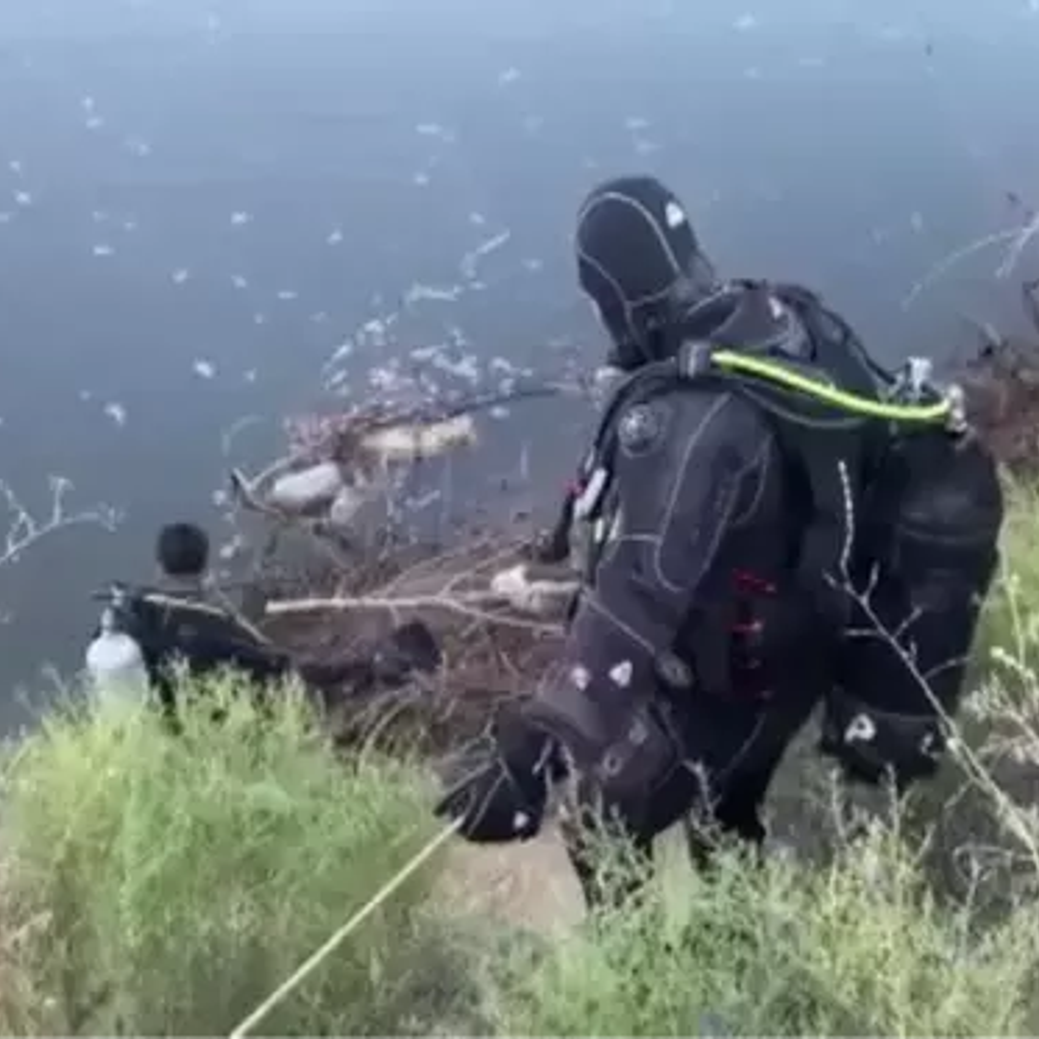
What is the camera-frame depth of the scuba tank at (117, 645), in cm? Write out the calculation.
Edges: (111, 586), (133, 701)
Physical span across the view ~ 27.2 cm
Span in pixels = sqrt((133 - 111)**2 + (701 - 586)**2) = 117 px
Focal length ~ 2470 px
Depth = focal length * physical span / span in pixels = 2470 * 27.2 / 117 = 574.2 cm
